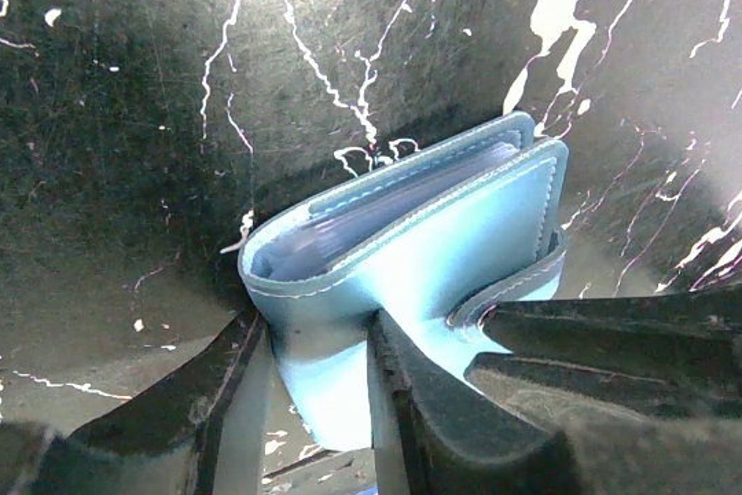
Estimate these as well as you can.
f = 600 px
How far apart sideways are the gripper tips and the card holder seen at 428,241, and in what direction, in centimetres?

right 2.4 centimetres

